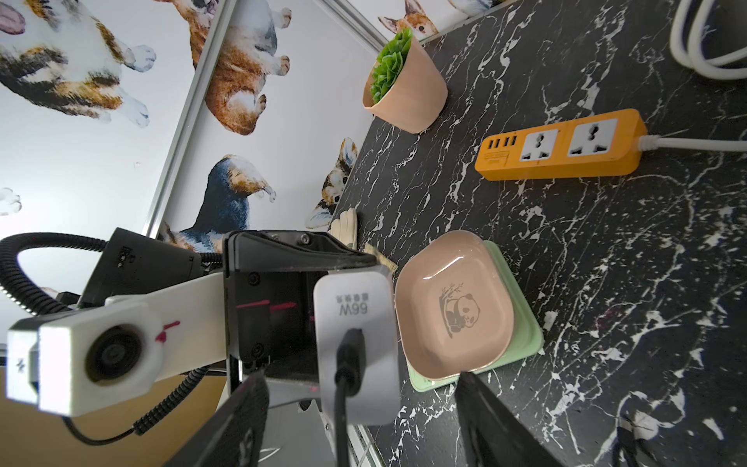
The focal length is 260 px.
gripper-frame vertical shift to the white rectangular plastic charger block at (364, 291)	up: 3.2 cm
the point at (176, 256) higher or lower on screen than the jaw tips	higher
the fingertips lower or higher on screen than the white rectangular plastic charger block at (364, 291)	lower
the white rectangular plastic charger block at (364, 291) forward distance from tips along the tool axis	1.0 cm
